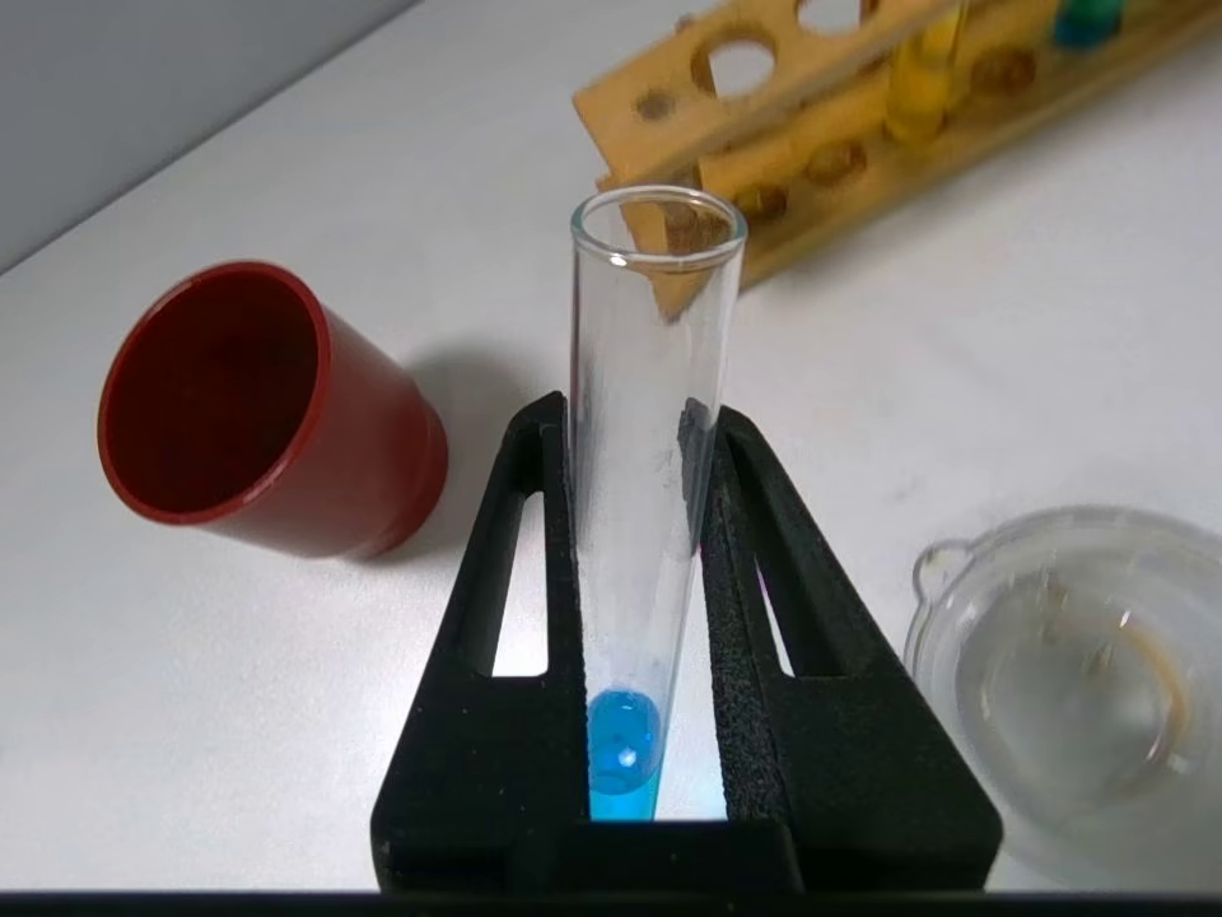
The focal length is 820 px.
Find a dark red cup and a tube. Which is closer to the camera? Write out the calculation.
Dark red cup: at (214, 422), depth: about 28.7 cm
Tube: at (644, 543), depth: about 11.9 cm
Depths: 11.9 < 28.7
Closer to the camera: tube
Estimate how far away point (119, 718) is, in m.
0.327
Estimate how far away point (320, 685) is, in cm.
30.3
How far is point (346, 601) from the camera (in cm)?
30.9
